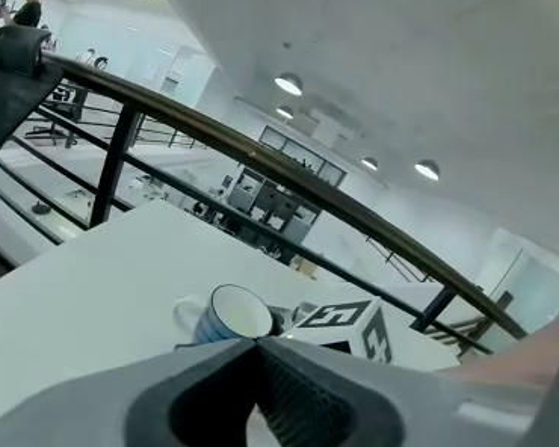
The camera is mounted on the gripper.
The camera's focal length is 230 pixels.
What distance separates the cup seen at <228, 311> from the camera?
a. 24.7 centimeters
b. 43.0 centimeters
a.
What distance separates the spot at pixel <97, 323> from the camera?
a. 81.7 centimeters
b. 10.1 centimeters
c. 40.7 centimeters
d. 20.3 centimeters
d.
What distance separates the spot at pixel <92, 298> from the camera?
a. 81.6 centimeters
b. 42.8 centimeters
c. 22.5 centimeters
c.
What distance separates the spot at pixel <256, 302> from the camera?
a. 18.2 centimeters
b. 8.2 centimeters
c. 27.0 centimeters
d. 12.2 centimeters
c.
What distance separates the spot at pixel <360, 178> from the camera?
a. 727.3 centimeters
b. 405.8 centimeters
a.
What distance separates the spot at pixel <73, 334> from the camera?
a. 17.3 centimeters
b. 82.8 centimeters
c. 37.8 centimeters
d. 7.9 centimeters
a.
